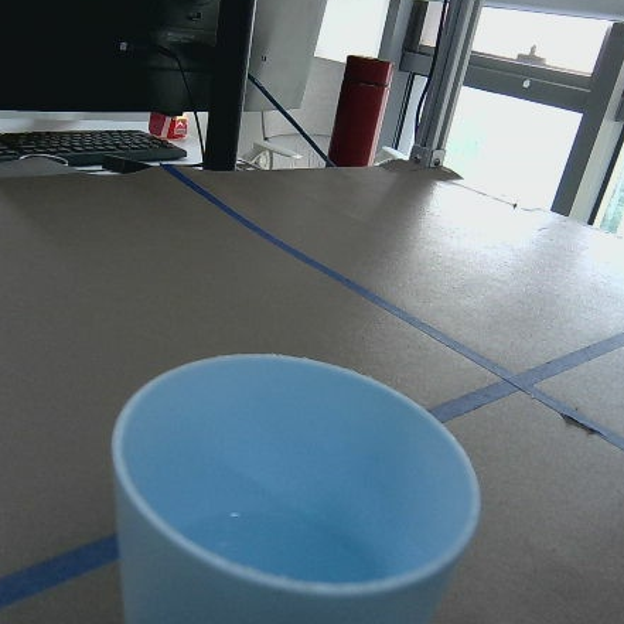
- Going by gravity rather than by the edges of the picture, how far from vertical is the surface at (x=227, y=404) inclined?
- 6 degrees.
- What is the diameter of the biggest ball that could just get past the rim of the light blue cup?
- 7.5 centimeters.
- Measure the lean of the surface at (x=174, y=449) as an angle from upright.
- 7 degrees.
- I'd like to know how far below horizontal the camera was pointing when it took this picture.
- 24 degrees.
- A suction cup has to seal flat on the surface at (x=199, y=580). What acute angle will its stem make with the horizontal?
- 0 degrees.
